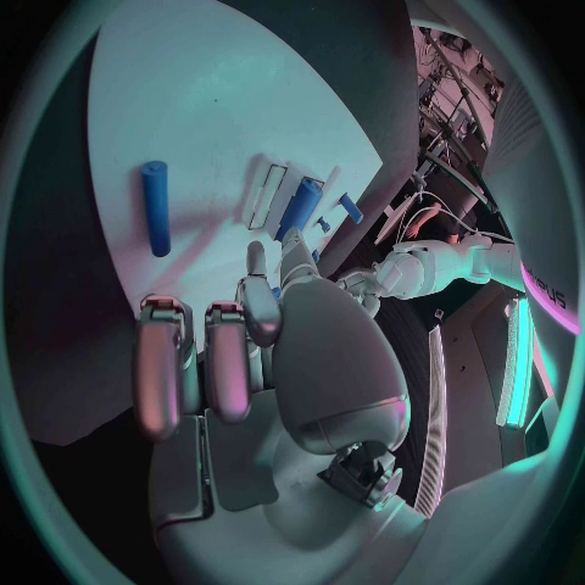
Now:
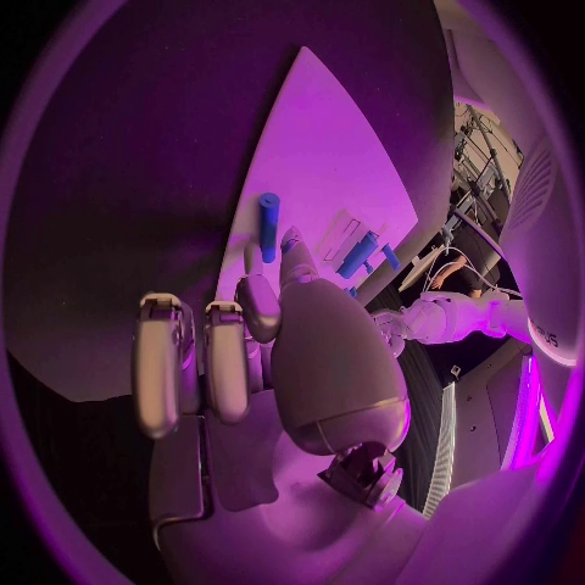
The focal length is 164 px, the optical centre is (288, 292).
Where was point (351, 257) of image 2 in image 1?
[288, 216]
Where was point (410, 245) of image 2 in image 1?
[377, 194]
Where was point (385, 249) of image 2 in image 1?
[343, 200]
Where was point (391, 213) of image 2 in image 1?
[343, 154]
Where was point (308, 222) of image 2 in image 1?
[209, 185]
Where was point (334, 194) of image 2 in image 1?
[235, 137]
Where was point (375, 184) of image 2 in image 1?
[305, 113]
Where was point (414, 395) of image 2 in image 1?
[400, 345]
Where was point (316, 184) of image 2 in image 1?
[198, 131]
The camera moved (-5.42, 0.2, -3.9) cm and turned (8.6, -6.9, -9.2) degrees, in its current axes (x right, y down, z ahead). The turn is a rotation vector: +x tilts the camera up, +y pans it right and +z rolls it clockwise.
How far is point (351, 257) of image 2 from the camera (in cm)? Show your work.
Match in image 1: (288, 216)
Lens distortion: too large to triangulate
Depth ≈ 20.2 cm
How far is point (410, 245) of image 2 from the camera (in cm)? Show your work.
Match in image 1: (377, 194)
Lens distortion: too large to triangulate
Depth ≈ 42.1 cm
